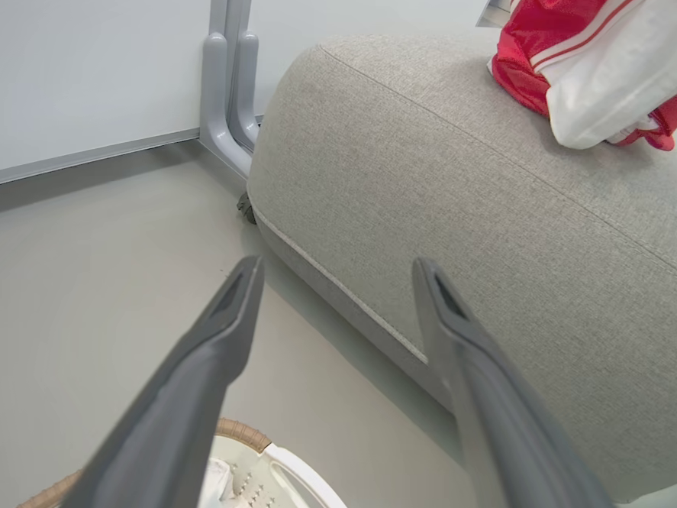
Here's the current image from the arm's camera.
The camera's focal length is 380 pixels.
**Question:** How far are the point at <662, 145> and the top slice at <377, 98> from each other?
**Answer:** not found

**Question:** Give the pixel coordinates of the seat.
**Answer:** <524, 229>

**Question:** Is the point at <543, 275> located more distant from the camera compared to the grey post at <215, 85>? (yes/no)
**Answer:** no

